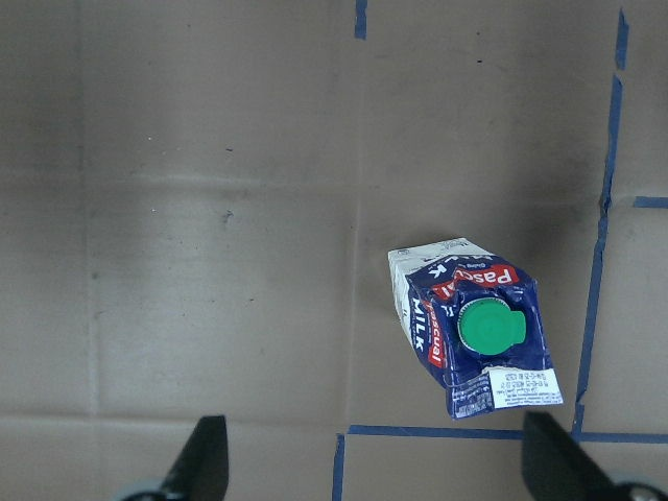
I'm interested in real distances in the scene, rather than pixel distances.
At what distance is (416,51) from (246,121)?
0.166 meters

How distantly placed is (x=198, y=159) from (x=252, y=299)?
0.459 feet

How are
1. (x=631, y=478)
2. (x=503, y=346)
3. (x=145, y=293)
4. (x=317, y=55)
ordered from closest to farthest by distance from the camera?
(x=503, y=346), (x=317, y=55), (x=145, y=293), (x=631, y=478)

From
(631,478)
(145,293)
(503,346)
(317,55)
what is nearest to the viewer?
(503,346)

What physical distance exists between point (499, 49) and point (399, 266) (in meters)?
0.219

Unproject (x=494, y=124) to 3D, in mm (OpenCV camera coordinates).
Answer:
(146, -117, 444)

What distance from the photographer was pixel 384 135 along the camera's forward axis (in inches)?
17.51

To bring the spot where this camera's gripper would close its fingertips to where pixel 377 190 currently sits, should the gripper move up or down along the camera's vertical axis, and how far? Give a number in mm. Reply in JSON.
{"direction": "up", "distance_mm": 115}

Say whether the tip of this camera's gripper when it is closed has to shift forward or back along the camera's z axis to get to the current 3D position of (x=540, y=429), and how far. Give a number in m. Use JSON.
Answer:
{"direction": "back", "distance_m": 0.028}

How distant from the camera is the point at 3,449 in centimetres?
48.7

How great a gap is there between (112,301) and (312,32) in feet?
1.026

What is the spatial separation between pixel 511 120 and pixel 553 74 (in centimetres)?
5.4

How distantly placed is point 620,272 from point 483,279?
9.84 inches

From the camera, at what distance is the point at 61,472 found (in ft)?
1.609

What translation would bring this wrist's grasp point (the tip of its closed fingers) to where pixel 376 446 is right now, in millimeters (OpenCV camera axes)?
(29, 138, 329)

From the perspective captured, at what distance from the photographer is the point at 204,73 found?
0.436 meters

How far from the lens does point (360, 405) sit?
483mm

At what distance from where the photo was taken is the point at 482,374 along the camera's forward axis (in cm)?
28.5

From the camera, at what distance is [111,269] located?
46.1 centimetres

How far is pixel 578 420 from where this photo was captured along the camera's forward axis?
1.598ft

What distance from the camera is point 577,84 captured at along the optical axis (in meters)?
0.439

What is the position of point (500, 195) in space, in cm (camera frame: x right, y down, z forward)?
(15.5, -5.3, 45.4)

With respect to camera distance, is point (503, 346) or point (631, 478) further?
point (631, 478)

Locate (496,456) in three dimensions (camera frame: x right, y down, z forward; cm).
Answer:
(16.4, 20.8, 49.2)

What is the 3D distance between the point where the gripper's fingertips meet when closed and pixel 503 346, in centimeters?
14.1

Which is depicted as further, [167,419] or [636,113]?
[167,419]

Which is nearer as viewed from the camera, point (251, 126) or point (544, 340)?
point (544, 340)
